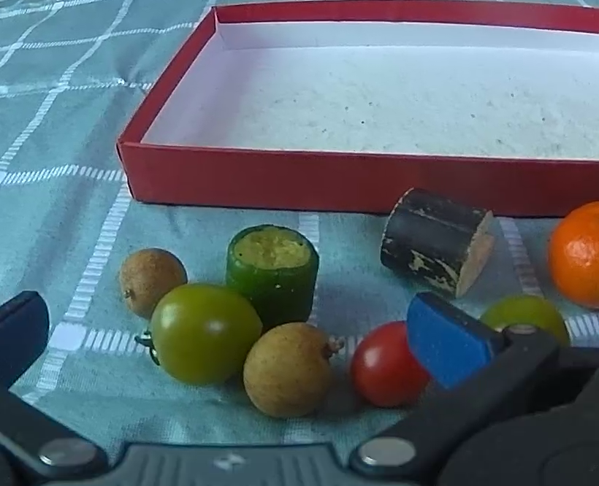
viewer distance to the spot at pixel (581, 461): 6.0cm
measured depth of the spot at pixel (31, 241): 23.8cm
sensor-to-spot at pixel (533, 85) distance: 32.2cm
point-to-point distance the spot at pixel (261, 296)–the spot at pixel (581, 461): 13.7cm
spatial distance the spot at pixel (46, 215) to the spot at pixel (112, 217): 3.6cm
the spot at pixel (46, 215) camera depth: 25.2cm
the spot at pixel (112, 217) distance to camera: 25.3cm
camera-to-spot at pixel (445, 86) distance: 32.4cm
